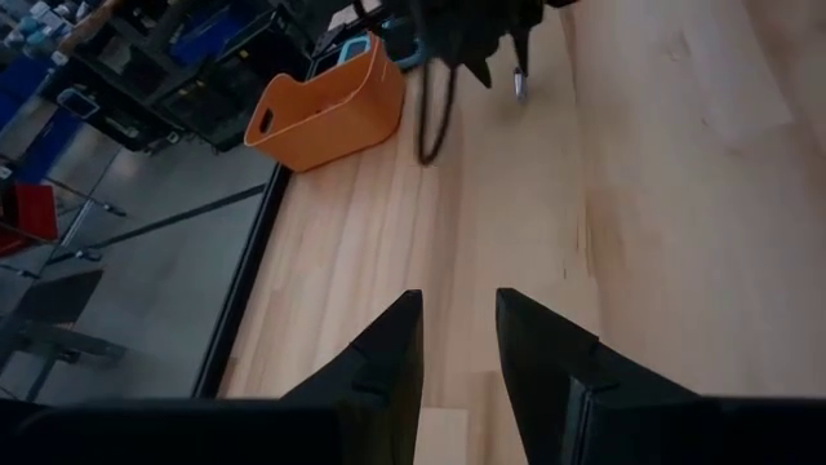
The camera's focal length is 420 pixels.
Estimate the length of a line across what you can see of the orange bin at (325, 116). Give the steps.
Real size ≈ 22.0 cm
Edges: (247, 144), (403, 76)
Size in pixels = sqrt((403 - 247)^2 + (144 - 76)^2) = 170 px
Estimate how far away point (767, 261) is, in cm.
24.2
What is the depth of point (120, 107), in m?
3.235
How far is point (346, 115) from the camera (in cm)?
47.4
